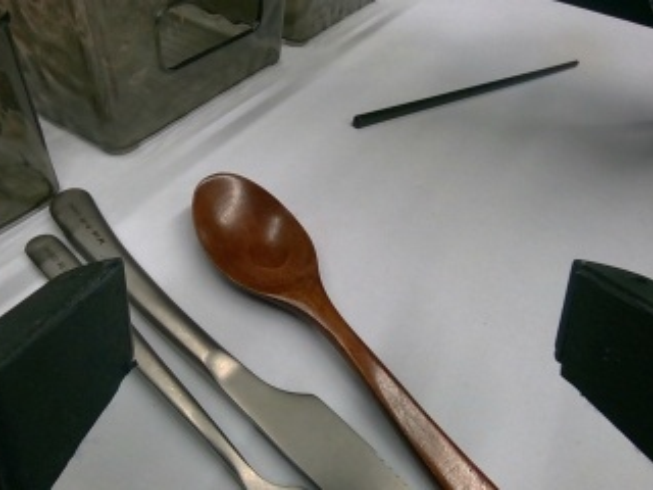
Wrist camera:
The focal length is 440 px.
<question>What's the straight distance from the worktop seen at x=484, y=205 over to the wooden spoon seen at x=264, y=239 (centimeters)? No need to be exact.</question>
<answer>12 cm</answer>
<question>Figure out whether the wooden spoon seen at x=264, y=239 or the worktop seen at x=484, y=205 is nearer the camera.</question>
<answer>the wooden spoon</answer>
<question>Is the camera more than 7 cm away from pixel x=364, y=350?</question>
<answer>yes</answer>
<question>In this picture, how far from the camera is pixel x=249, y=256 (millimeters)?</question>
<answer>178 mm</answer>
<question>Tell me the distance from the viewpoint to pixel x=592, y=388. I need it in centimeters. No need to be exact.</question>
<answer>8 cm</answer>
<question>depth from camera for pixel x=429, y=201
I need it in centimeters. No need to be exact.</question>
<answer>23 cm</answer>
